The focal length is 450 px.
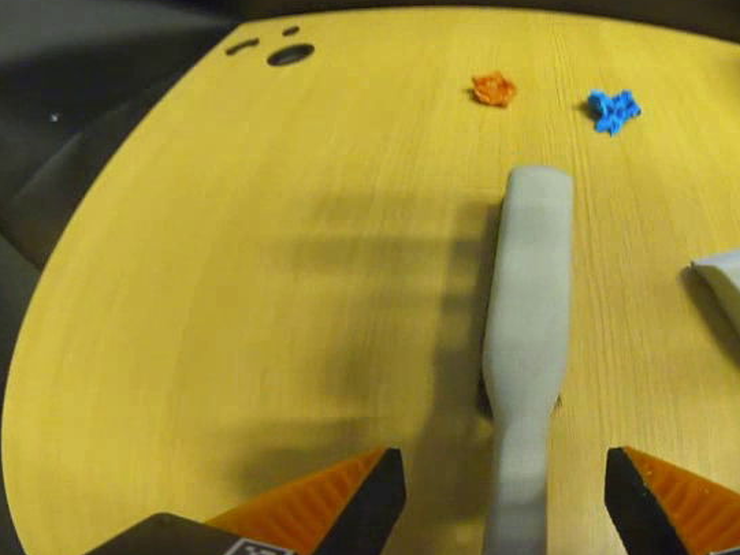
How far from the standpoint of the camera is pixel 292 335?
0.256 metres

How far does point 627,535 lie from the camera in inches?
3.69

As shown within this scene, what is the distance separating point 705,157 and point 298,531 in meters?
0.380

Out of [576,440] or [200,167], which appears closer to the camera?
[576,440]

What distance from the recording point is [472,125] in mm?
325

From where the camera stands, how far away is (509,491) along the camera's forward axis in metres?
0.127

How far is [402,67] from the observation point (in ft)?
1.272

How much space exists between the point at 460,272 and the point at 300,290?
0.099m

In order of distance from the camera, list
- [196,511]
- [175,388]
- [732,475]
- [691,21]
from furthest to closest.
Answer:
[691,21], [175,388], [196,511], [732,475]

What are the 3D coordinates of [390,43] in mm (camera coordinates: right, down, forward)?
(5, -290, 421)

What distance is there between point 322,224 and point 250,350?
105mm

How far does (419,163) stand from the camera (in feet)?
1.017

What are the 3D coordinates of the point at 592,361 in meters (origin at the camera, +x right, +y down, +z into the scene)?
(0.117, 0.053, 0.209)

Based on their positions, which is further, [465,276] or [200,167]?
[200,167]

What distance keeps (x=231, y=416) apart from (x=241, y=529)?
0.152 metres

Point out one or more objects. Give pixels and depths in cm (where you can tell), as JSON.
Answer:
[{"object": "counter", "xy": [200, 308], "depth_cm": 28.0}, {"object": "broom", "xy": [527, 335]}]

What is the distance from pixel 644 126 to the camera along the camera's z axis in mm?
293

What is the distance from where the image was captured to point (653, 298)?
0.716 feet
